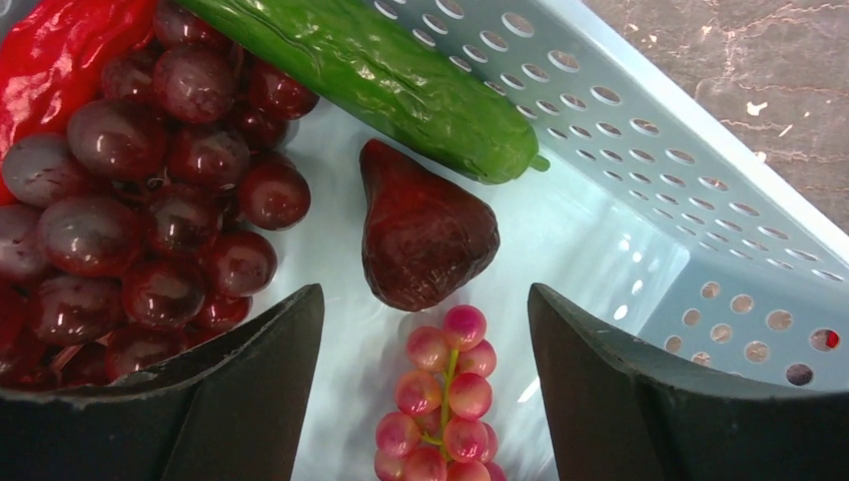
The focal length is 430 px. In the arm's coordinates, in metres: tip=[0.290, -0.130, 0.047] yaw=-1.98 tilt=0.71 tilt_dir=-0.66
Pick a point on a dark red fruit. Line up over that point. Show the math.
Dark red fruit: pixel (425, 234)
Going straight down, the gripper lands at: (425, 295)
Error right in the picture ≈ -0.003 m
Error up in the picture ≈ 0.025 m
Picture right, in the arm's axes = (cos(yaw), sin(yaw)) = (cos(-1.98), sin(-1.98)) = (-0.398, -0.917)
Picture up, in the arm's axes = (-sin(yaw), cos(yaw)) = (0.917, -0.398)
Move = error right * picture right + error up * picture up = -0.003 * (-0.398, -0.917) + 0.025 * (0.917, -0.398) = (0.024, -0.007) m
Target = tip + move = (0.290, -0.130) + (0.024, -0.007) = (0.314, -0.137) m
Length of the move = sqrt(0.024^2 + (-0.007)^2) = 0.025 m
Lined up before moving (within 0.02 m)? 0.025 >= 0.02, so no
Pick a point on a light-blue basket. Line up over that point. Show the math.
Light-blue basket: pixel (642, 150)
Going straight down, the gripper lands at: (425, 295)
Error right in the picture ≈ 0.065 m
Error up in the picture ≈ 0.049 m
Picture right, in the arm's axes = (cos(yaw), sin(yaw)) = (cos(-1.98), sin(-1.98)) = (-0.398, -0.917)
Picture up, in the arm's axes = (-sin(yaw), cos(yaw)) = (0.917, -0.398)
Move = error right * picture right + error up * picture up = 0.065 * (-0.398, -0.917) + 0.049 * (0.917, -0.398) = (0.019, -0.079) m
Target = tip + move = (0.290, -0.130) + (0.019, -0.079) = (0.309, -0.209) m
Length of the move = sqrt(0.019^2 + (-0.079)^2) = 0.081 m
Lined up before moving (within 0.02 m)? 0.081 >= 0.02, so no
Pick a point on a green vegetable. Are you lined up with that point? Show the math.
Green vegetable: pixel (389, 75)
Going straight down, the gripper lands at: (425, 295)
Error right in the picture ≈ -0.012 m
Error up in the picture ≈ 0.069 m
Picture right, in the arm's axes = (cos(yaw), sin(yaw)) = (cos(-1.98), sin(-1.98)) = (-0.398, -0.917)
Picture up, in the arm's axes = (-sin(yaw), cos(yaw)) = (0.917, -0.398)
Move = error right * picture right + error up * picture up = -0.012 * (-0.398, -0.917) + 0.069 * (0.917, -0.398) = (0.068, -0.016) m
Target = tip + move = (0.290, -0.130) + (0.068, -0.016) = (0.358, -0.146) m
Length of the move = sqrt(0.068^2 + (-0.016)^2) = 0.070 m
Lined up (within 0.02 m)? 0.070 >= 0.02, so no
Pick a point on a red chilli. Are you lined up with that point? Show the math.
Red chilli: pixel (60, 60)
Going straight down, the gripper lands at: (425, 295)
Error right in the picture ≈ -0.101 m
Error up in the picture ≈ 0.074 m
Picture right, in the arm's axes = (cos(yaw), sin(yaw)) = (cos(-1.98), sin(-1.98)) = (-0.398, -0.917)
Picture up, in the arm's axes = (-sin(yaw), cos(yaw)) = (0.917, -0.398)
Move = error right * picture right + error up * picture up = -0.101 * (-0.398, -0.917) + 0.074 * (0.917, -0.398) = (0.108, 0.063) m
Target = tip + move = (0.290, -0.130) + (0.108, 0.063) = (0.398, -0.067) m
Length of the move = sqrt(0.108^2 + 0.063^2) = 0.125 m
Lined up (within 0.02 m)? 0.125 >= 0.02, so no
